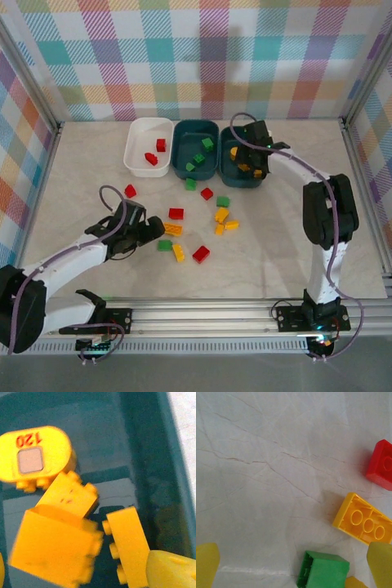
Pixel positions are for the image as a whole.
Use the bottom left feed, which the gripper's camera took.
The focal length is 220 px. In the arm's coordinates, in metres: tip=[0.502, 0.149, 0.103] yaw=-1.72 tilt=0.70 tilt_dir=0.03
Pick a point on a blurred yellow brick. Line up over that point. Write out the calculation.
Blurred yellow brick: at (54, 549)
Going straight down, the gripper lands at: (81, 555)
Gap right in the image ≈ -0.016 m
Gap up in the image ≈ 0.003 m
Image right, in the arm's axes = (cos(yaw), sin(yaw)) = (cos(-1.72), sin(-1.72)) = (-0.149, -0.989)
Image up, in the arm's axes = (-sin(yaw), cos(yaw)) = (0.989, -0.149)
Move = gap right × image right + gap up × image up = -0.016 × (-0.149, -0.989) + 0.003 × (0.989, -0.149) = (0.005, 0.015) m
Goal = tip + move = (0.502, 0.149) + (0.005, 0.015) = (0.507, 0.164) m
Distance to move = √(0.005² + 0.015²) = 0.016 m
Lined up to begin with (within 0.02 m)? 0.016 < 0.02, so yes
